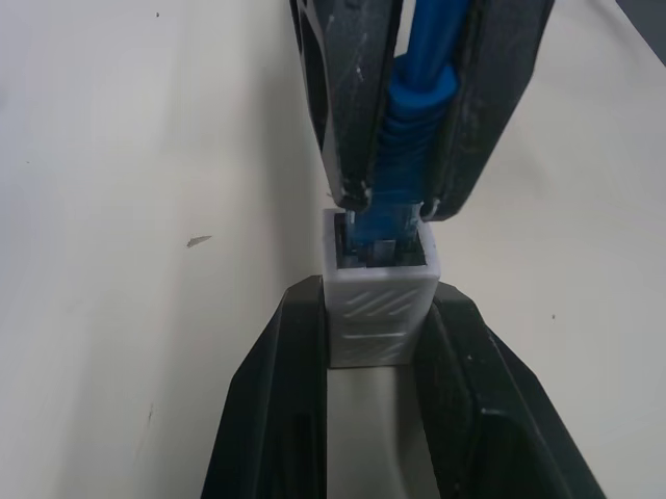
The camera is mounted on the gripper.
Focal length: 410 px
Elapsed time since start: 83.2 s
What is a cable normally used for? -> It is normally used to carry data or electrical power between devices.
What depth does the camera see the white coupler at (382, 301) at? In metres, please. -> approximately 0.076 metres
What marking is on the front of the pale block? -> It has slanted diagonal stripes on its front.
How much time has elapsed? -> 83.2 seconds have elapsed since the start.
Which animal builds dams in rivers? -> Beavers build dams in rivers and streams.
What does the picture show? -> Black gripper fingers hold a small whitish block-shaped coupler while another black gripper holds a blue cable's plug at its opening, above a pale surface.
